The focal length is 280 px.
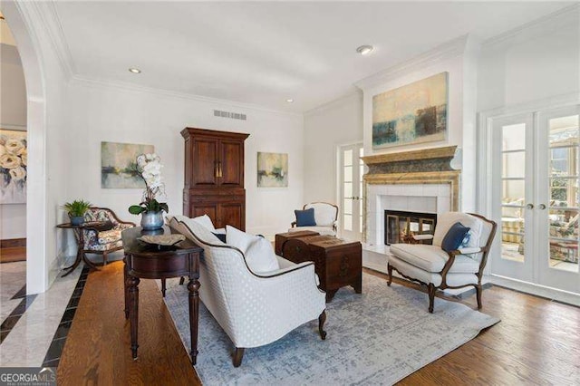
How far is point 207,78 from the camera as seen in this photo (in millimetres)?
4871

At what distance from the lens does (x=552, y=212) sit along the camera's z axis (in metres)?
3.35

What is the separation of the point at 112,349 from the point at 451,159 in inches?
169

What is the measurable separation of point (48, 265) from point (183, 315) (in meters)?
2.09

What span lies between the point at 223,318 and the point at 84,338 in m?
1.27

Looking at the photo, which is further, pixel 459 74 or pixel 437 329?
pixel 459 74

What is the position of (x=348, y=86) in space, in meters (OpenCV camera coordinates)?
(1.12, -2.04, 5.31)

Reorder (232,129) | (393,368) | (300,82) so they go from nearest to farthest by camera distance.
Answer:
(393,368) < (300,82) < (232,129)

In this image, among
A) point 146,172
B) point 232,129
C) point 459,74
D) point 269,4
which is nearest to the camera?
point 146,172

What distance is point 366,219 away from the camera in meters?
5.14

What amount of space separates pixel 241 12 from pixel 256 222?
4465 mm

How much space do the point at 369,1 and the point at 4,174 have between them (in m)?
6.30

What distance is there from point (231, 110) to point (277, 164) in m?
1.64

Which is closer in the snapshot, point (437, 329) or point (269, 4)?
point (437, 329)

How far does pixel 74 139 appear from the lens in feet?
15.5

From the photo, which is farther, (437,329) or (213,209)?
(213,209)

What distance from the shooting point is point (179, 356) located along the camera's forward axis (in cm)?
208

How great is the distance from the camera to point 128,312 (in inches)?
105

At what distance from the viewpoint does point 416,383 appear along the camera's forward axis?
5.96 ft

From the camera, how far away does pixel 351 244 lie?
3.20 meters

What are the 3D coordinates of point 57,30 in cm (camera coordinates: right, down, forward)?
(-282, -198, 338)

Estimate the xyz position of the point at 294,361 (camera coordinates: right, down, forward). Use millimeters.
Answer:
(36, 1223, 2021)

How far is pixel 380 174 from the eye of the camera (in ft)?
15.9
